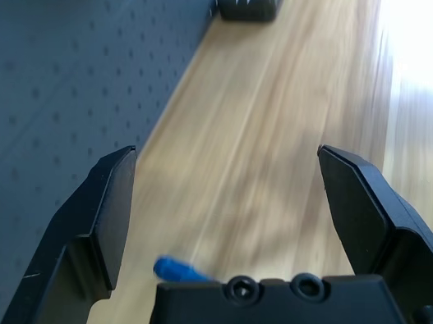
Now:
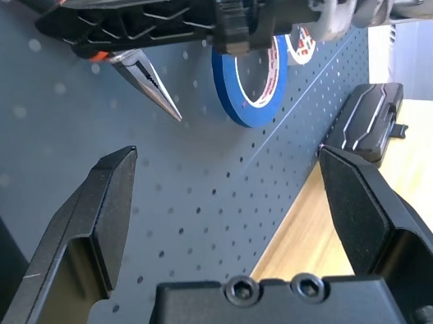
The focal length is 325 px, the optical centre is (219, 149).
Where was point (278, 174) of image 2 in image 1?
[164, 31]
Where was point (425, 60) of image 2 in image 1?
out of view
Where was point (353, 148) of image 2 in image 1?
[248, 0]
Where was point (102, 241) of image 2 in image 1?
on the gripper
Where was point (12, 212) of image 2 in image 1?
out of view
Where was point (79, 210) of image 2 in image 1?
on the gripper
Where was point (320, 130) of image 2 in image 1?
out of view
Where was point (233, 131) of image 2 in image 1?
out of view
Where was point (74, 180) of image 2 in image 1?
out of view
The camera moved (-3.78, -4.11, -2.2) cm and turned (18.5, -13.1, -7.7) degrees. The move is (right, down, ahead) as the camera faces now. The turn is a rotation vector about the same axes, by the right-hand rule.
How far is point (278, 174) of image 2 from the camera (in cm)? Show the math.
Match in image 1: (164, 31)
Lens distortion: small
Corrected for the turn = (164, 31) rotated by (-18.5, 13.1, 7.7) degrees = (249, 140)
Disparity in y = 140 - 174 = -34 px
Pixels from centre = 140 - 149 = -9 px
Depth = (focal length * move down - pixels from centre * move ahead) / disparity = (325 * (-4.11) - (-9) * (-2.2)) / (-34) = (-1335.75 - 19.8) / (-34) = -1355.55 / (-34) = 39.9 cm
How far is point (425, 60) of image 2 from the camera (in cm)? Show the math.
Match in image 1: out of view, so can't triangulate
Depth ≈ 97.1 cm
